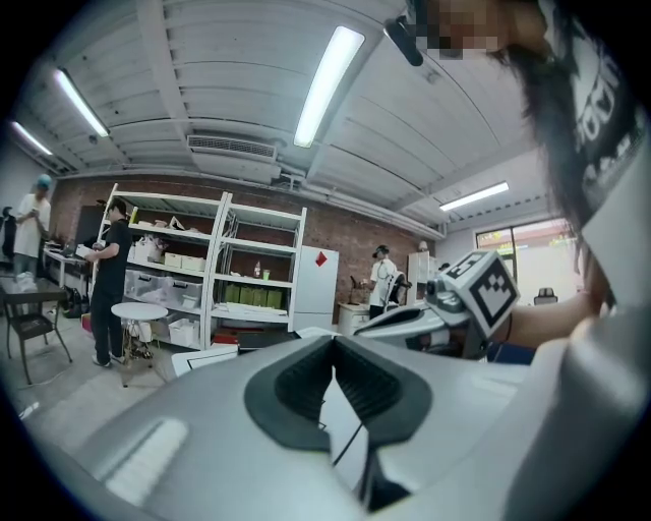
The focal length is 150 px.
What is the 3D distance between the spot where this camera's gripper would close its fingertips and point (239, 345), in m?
0.501

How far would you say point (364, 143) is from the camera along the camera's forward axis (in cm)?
174.9

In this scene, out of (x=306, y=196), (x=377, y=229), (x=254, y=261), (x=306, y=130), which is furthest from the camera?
(x=377, y=229)

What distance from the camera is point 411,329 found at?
14.2 centimetres

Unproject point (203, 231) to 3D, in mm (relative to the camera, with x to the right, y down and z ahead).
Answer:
(-1964, -462, 2010)

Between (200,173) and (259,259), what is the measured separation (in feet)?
5.912

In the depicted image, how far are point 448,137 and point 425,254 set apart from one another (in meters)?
2.274

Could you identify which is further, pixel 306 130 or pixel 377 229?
pixel 377 229

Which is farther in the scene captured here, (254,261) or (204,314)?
(254,261)

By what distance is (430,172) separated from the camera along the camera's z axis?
199.8cm

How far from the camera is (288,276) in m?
2.380

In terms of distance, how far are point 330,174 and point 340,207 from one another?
1.998ft

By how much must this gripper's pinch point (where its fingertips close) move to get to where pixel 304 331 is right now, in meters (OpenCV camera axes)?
(-0.157, 0.387, 0.792)

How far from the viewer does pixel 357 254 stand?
2.965m

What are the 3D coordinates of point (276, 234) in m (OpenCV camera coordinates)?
(-0.849, -0.426, 2.392)

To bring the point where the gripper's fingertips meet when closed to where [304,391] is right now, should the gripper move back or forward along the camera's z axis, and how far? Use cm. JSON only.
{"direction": "back", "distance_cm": 4.4}

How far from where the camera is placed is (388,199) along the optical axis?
10.019 feet

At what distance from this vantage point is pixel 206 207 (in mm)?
1649

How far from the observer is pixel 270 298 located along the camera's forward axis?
1.903m

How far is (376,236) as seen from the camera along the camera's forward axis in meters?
3.175

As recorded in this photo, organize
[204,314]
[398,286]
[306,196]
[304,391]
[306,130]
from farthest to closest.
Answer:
[306,196]
[398,286]
[204,314]
[306,130]
[304,391]

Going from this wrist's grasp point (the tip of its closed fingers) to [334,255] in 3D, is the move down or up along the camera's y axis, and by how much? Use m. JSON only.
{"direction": "up", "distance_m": 0.120}

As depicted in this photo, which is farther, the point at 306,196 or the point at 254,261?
the point at 306,196

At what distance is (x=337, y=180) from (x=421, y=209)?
208.1 centimetres

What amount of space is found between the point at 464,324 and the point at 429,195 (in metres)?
3.027

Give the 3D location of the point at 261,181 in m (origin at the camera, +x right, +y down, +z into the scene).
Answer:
(-1.108, -1.320, 2.272)

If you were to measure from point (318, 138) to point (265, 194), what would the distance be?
1269 millimetres
